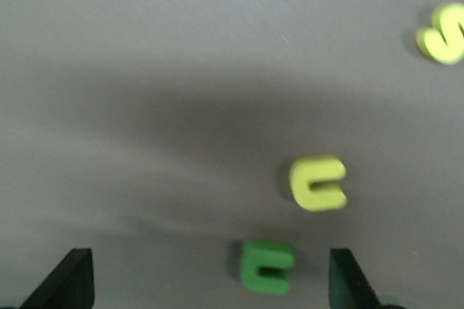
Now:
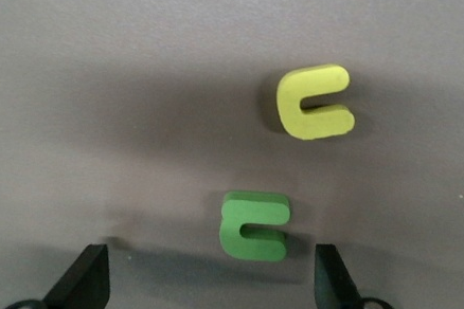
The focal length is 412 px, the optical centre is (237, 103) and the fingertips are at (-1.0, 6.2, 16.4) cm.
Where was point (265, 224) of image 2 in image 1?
[275, 268]
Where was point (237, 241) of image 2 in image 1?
[254, 279]
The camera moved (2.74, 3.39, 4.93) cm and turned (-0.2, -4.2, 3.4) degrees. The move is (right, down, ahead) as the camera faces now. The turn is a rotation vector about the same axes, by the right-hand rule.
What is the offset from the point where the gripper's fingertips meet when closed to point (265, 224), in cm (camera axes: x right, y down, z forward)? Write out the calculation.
Match in image 1: (275, 268)
Lens distortion: small
With the camera's turn undone = (275, 268) rotated by (0.2, 4.2, -3.4) degrees = (315, 265)
Shift in x = 315 − 265 = 50 px
Pixels from centre = 315 − 237 = 78 px
Depth = (focal length × move right − pixels from centre × move ahead) / shift = (412 × 2.74 − 78 × 4.93) / 50 = (1128.88 − 384.54) / 50 = 744.34 / 50 = 14.9 cm
Right of the camera = (x − centre x) × depth / focal length = (265 − 237) × 14.9 / 412 = 1.0 cm
Down from the camera = (y − centre y) × depth / focal length = (224 − 103) × 14.9 / 412 = 4.4 cm
From the fingertips = (right, down, depth) − fingertips = (1.0, 4.4, 14.9) − (-1.0, 6.2, 16.4) = (2.0, -1.8, -1.5) cm
Between the fingers? no
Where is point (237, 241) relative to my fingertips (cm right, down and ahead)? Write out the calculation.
Match in image 1: (254, 279)
Lens distortion: small
With the camera's turn undone = (254, 279) rotated by (0.2, 4.2, -3.4) degrees = (295, 276)
Shift in x = 295 − 237 = 58 px
Pixels from centre = 295 − 237 = 58 px
Depth = (focal length × move right − pixels from centre × move ahead) / shift = (412 × 2.74 − 58 × 4.93) / 58 = (1128.88 − 285.94) / 58 = 842.94 / 58 = 14.5 cm
Right of the camera = (x − centre x) × depth / focal length = (237 − 237) × 14.5 / 412 = 0.0 cm
Down from the camera = (y − centre y) × depth / focal length = (241 − 103) × 14.5 / 412 = 4.9 cm
From the fingertips = (right, down, depth) − fingertips = (0.0, 4.9, 14.5) − (-1.0, 6.2, 16.4) = (1.0, -1.3, -1.9) cm
Between the fingers? maybe
